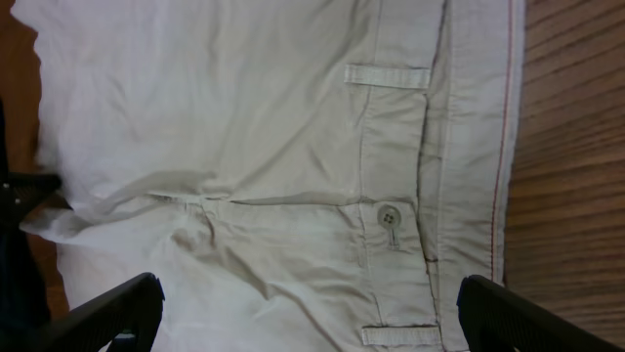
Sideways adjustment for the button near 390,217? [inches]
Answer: Right by 2.3 in
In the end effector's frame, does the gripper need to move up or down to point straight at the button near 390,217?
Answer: Down
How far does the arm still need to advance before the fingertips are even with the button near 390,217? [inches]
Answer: 5.0 in
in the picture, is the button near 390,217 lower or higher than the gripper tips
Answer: Higher
